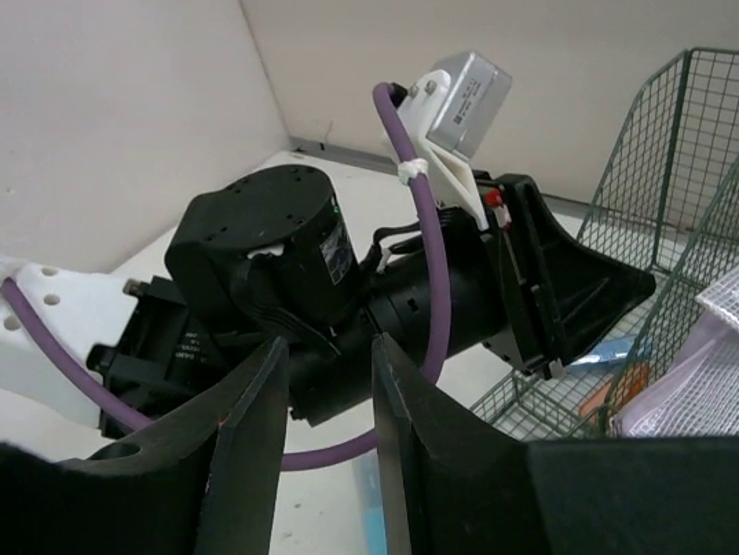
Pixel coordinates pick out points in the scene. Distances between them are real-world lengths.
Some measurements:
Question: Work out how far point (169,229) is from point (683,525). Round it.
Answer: 37 inches.

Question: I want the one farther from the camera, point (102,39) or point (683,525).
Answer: Point (102,39).

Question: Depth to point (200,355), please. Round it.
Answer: 10 inches.

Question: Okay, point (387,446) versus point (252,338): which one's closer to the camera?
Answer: Point (387,446).

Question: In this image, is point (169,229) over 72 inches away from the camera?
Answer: No.

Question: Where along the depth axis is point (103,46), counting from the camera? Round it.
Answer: 29 inches.

